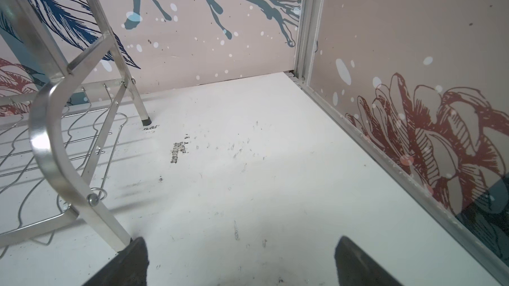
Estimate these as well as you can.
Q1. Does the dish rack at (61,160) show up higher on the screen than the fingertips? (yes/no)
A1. Yes.

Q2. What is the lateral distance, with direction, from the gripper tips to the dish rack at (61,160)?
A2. It's 12.4 centimetres to the left.

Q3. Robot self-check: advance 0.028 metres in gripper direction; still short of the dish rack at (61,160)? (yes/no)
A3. Yes

